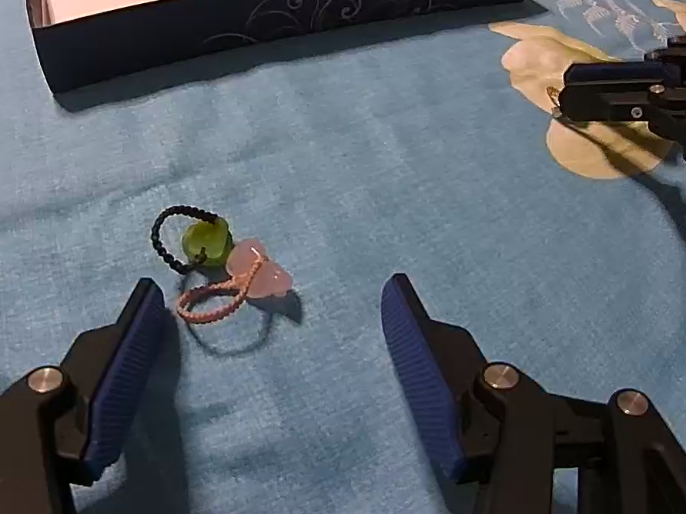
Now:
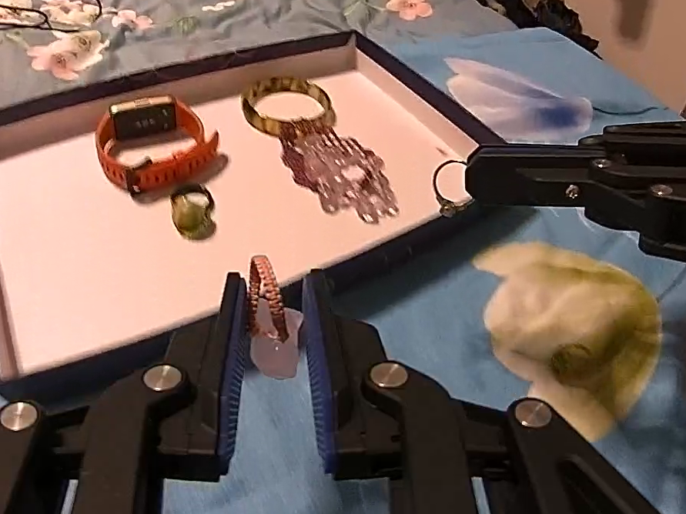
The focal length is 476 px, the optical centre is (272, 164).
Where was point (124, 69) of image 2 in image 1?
out of view
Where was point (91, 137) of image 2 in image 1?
out of view
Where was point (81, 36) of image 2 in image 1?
out of view
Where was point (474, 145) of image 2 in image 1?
out of view
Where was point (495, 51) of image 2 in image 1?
out of view
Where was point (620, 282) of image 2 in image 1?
hidden
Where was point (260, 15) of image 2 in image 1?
out of view
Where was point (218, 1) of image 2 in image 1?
out of view
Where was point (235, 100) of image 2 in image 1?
out of view
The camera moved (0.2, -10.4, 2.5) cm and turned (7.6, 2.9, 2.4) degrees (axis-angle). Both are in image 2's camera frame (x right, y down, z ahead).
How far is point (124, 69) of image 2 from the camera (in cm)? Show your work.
Same point in image 1: out of view, so can't triangulate
Estimated depth: about 55.8 cm
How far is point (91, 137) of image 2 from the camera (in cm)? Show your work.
Same point in image 1: out of view, so can't triangulate
Estimated depth: about 29.4 cm
